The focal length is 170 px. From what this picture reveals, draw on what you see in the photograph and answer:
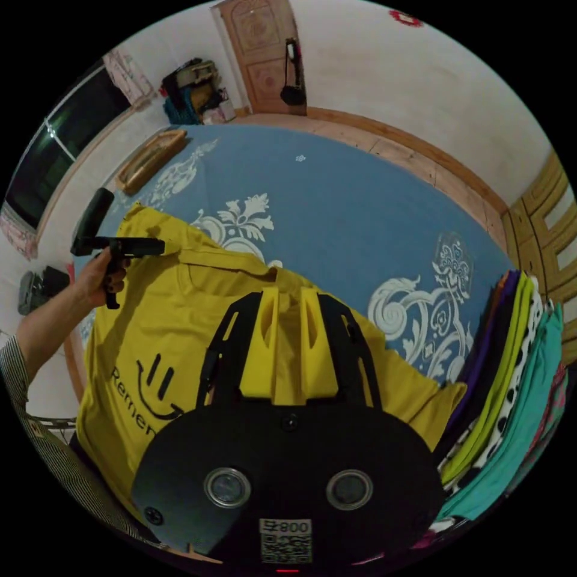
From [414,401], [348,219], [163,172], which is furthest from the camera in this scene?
[163,172]

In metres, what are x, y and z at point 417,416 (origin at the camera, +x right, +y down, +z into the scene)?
(0.204, 0.193, 0.182)

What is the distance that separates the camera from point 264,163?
35.6 cm

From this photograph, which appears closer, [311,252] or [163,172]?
[311,252]

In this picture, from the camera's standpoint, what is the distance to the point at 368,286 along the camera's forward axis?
0.829 ft

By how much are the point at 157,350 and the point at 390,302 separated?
0.428m

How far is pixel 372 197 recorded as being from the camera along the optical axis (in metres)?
0.292

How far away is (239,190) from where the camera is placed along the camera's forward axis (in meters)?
0.340

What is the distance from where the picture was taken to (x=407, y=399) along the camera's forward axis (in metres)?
0.194

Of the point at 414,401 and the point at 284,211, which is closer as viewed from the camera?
the point at 414,401

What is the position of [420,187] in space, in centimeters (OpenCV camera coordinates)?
(31.8, -26.4, 29.0)

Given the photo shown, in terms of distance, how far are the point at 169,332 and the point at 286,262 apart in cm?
25.5

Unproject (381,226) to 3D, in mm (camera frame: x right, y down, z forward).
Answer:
(172, -129, 275)

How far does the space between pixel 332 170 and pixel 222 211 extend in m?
0.266

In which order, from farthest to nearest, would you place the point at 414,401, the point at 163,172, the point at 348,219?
1. the point at 163,172
2. the point at 348,219
3. the point at 414,401

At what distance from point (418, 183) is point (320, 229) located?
0.310 m

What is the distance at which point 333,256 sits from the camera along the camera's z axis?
272 mm

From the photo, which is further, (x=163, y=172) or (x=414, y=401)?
(x=163, y=172)

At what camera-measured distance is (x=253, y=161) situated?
1.197ft

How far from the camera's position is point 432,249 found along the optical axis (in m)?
0.252

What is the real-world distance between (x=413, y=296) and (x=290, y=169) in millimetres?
374

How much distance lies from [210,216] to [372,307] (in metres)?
0.377

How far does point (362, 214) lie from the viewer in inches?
11.22
